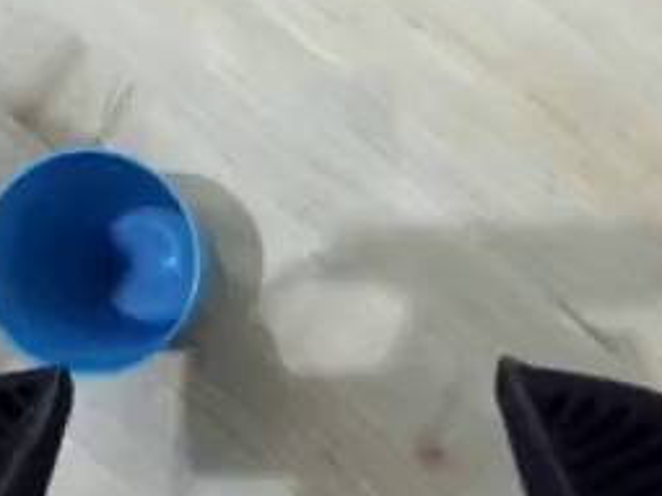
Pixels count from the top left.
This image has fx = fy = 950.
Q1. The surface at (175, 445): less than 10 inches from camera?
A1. no

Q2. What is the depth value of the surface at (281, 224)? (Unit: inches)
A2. About 16.4 inches.

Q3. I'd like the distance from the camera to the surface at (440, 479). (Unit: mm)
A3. Roughly 409 millimetres.

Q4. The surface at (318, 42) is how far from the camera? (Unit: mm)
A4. Maybe 422 millimetres.

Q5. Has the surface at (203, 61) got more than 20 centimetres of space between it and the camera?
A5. yes

